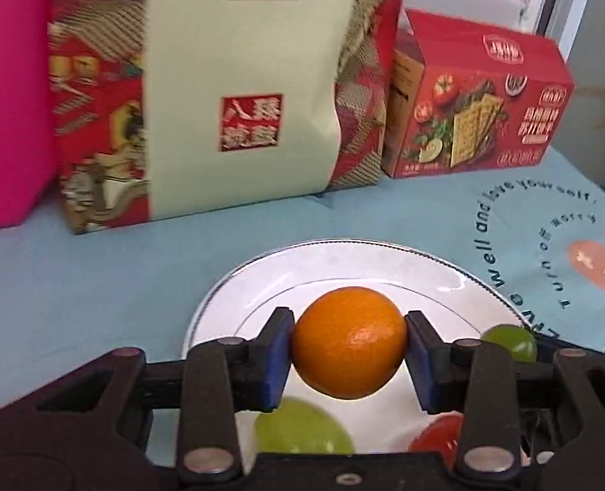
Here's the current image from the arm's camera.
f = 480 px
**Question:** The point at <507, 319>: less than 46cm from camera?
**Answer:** Yes.

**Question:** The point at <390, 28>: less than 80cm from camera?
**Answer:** Yes.

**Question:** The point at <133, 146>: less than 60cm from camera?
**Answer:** Yes.

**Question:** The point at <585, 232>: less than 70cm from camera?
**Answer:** Yes.

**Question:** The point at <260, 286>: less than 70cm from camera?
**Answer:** Yes.

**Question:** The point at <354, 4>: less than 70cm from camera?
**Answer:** Yes.

